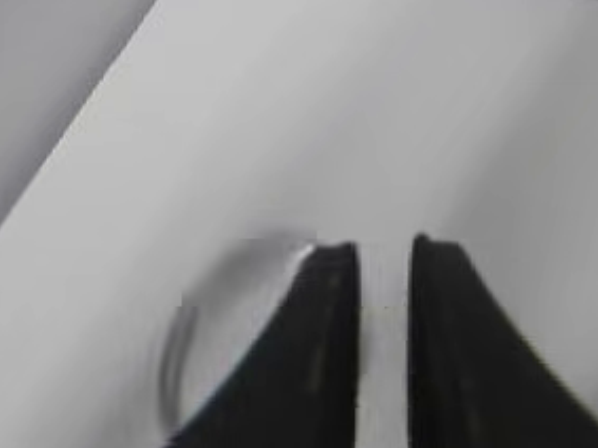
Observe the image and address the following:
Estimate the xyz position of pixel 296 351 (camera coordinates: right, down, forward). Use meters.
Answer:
(0.000, 0.011, 0.094)

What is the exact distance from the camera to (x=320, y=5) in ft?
1.696

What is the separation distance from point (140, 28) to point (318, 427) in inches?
27.20

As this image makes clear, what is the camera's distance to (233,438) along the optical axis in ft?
0.270

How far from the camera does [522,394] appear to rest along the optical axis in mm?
86

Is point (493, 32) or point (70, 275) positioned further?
point (70, 275)

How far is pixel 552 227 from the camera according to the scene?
1.023 ft

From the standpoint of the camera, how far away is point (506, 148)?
34.6cm

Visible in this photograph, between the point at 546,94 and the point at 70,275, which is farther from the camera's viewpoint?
the point at 70,275

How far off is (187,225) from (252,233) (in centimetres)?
7.0

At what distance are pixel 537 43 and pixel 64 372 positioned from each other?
0.311 metres

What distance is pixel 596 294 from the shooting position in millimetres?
286

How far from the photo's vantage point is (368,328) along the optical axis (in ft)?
1.183

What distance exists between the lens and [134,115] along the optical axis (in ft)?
2.170

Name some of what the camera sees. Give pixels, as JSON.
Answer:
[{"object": "faint clear ring", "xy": [218, 330]}]

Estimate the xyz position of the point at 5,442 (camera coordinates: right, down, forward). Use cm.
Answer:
(-14.9, 11.0, 56.8)

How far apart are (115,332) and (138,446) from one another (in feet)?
0.282
